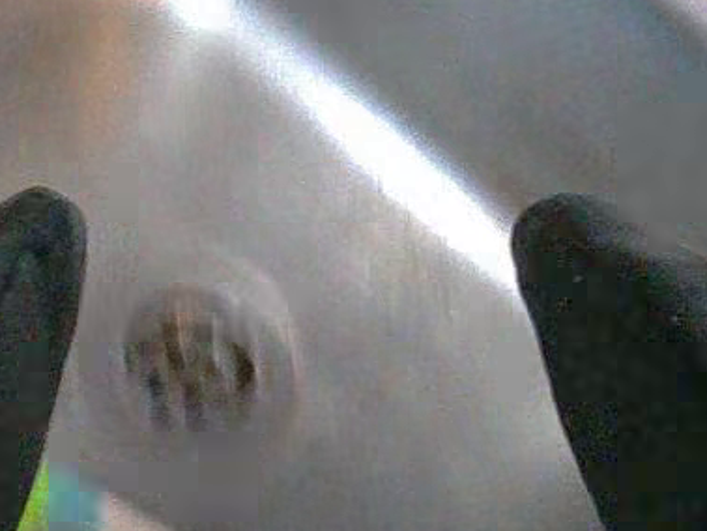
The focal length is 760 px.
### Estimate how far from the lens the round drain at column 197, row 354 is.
275 millimeters

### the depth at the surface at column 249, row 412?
273 millimeters

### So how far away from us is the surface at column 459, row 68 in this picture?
308 millimeters

